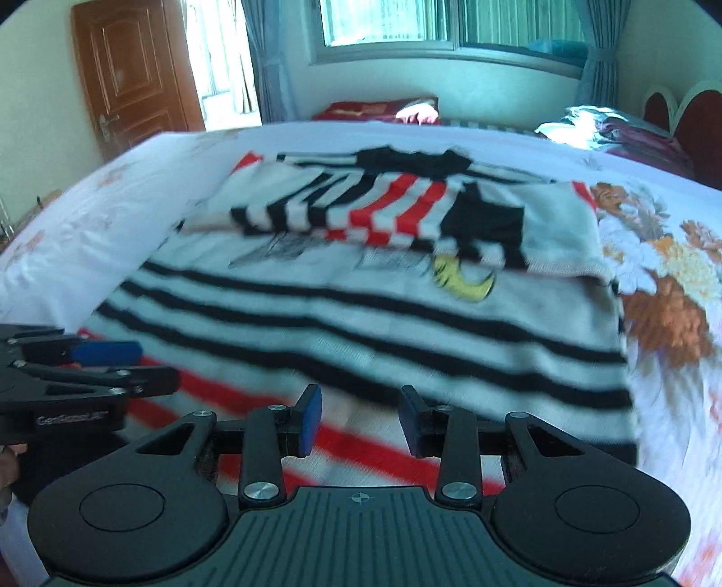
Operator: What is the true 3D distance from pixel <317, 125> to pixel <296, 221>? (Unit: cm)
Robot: Straight line: 44.3 cm.
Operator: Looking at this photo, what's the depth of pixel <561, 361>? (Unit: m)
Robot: 0.184 m, roughly.
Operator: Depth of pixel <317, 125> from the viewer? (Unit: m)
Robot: Close to 0.626 m.
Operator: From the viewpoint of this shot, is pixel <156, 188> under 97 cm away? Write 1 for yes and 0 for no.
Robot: 1
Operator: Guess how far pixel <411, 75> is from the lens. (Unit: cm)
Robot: Estimated at 157.8 cm.
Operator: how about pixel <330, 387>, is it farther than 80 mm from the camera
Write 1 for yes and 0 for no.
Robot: 1
